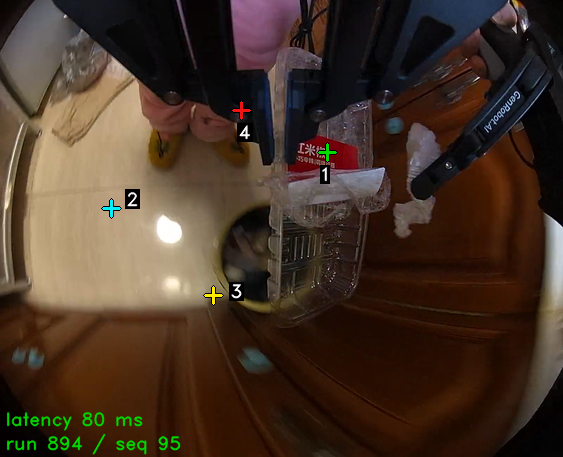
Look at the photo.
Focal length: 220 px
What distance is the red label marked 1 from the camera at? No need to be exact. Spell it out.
fourteen centimetres
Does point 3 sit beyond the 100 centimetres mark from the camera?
nope
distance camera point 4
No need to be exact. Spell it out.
eight centimetres
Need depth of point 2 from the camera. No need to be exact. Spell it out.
fifty-two centimetres
